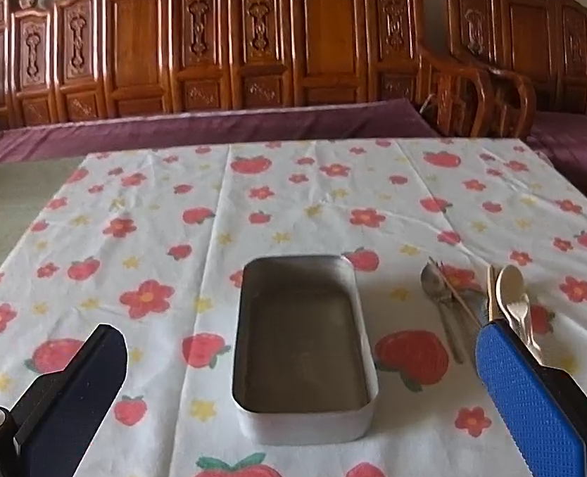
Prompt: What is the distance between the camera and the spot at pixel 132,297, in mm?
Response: Estimated at 512 mm.

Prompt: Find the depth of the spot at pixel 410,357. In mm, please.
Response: That's 429 mm.

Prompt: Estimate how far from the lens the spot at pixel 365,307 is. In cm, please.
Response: Somewhere near 49.4 cm.

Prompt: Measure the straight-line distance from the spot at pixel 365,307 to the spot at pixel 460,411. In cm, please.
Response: It's about 17.0 cm.

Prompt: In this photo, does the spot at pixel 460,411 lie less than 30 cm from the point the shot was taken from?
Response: no

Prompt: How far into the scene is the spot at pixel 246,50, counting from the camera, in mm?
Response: The camera is 1413 mm from the spot at pixel 246,50.

